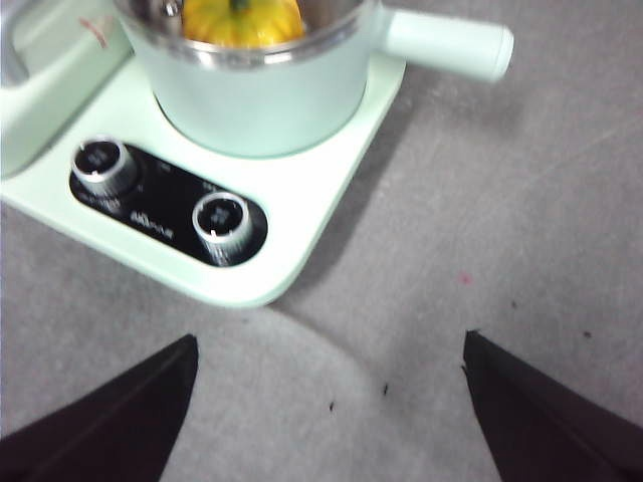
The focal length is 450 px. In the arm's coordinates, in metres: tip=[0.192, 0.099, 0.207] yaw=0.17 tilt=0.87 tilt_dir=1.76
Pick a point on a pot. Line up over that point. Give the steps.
Pot: at (271, 100)
Spot straight below the gripper: (335, 427)
Offset right in the image ≈ -0.036 m
Offset up in the image ≈ 0.157 m
Image right, in the arm's axes = (cos(yaw), sin(yaw)) = (cos(0.17), sin(0.17)) = (0.986, 0.169)
Image up, in the arm's axes = (-sin(yaw), cos(yaw)) = (-0.169, 0.986)
Move = offset right * image right + offset up * image up = -0.036 * (0.986, 0.169) + 0.157 * (-0.169, 0.986) = (-0.062, 0.149) m
Target = tip + move = (0.192, 0.099) + (-0.062, 0.149) = (0.130, 0.248) m
Distance to move = sqrt((-0.062)^2 + 0.149^2) = 0.161 m
Already lined up (within 0.02 m)? 0.161 >= 0.02, so no
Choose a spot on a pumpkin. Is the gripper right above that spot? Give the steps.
Pumpkin: at (248, 24)
Spot straight below the gripper: (335, 427)
Offset right in the image ≈ -0.055 m
Offset up in the image ≈ 0.223 m
Image right, in the arm's axes = (cos(yaw), sin(yaw)) = (cos(0.17), sin(0.17)) = (0.986, 0.169)
Image up, in the arm's axes = (-sin(yaw), cos(yaw)) = (-0.169, 0.986)
Move = offset right * image right + offset up * image up = -0.055 * (0.986, 0.169) + 0.223 * (-0.169, 0.986) = (-0.092, 0.211) m
Target = tip + move = (0.192, 0.099) + (-0.092, 0.211) = (0.100, 0.310) m
Distance to move = sqrt((-0.092)^2 + 0.211^2) = 0.230 m
Lined up (within 0.02 m)? 0.230 >= 0.02, so no
